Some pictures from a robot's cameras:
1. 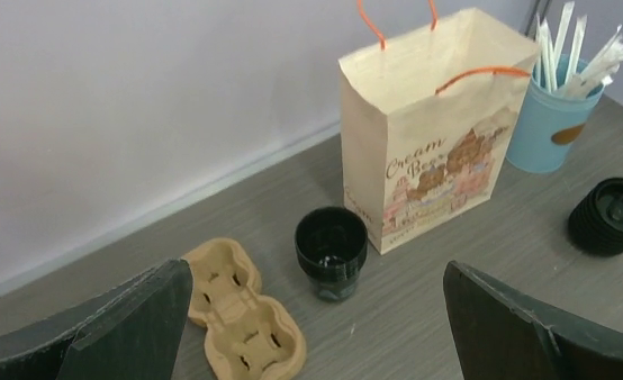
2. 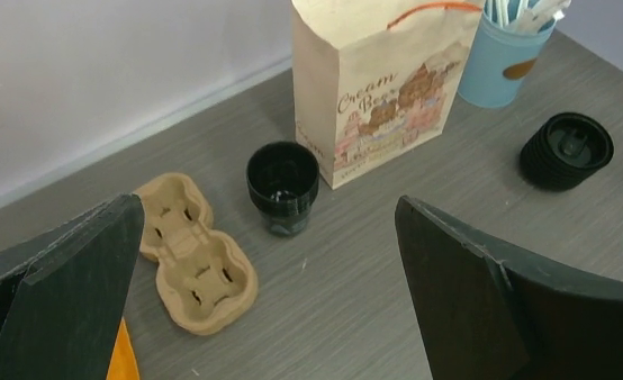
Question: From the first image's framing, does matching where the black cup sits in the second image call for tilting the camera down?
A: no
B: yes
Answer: B

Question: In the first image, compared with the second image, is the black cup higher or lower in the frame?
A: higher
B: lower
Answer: B

